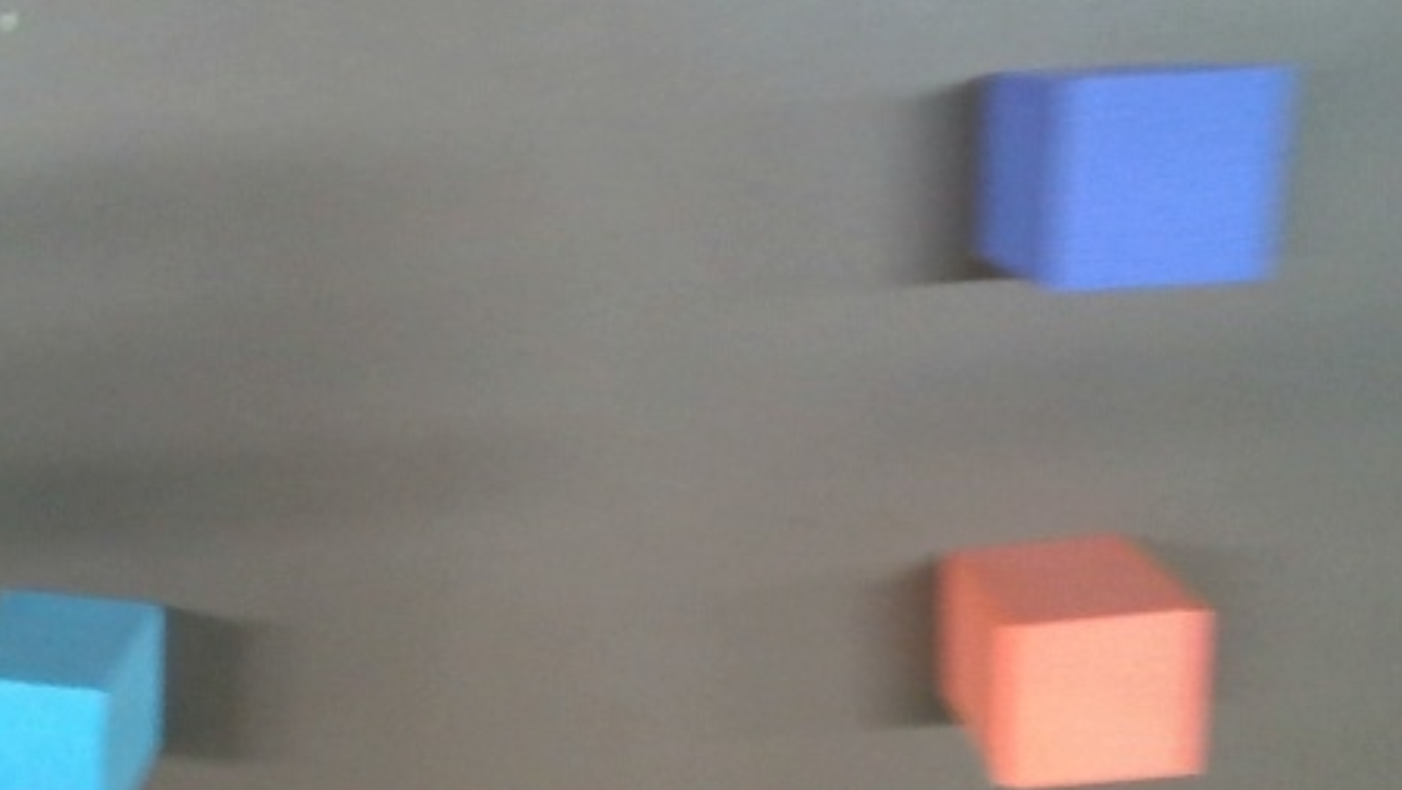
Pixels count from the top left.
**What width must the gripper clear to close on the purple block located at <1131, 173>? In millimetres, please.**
~60 mm.

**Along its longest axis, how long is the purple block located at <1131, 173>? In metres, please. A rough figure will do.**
~0.09 m.

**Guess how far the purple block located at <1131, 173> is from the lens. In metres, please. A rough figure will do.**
~0.33 m.

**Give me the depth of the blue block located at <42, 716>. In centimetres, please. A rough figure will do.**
~39 cm.

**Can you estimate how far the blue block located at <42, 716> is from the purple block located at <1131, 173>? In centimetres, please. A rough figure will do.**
~37 cm.

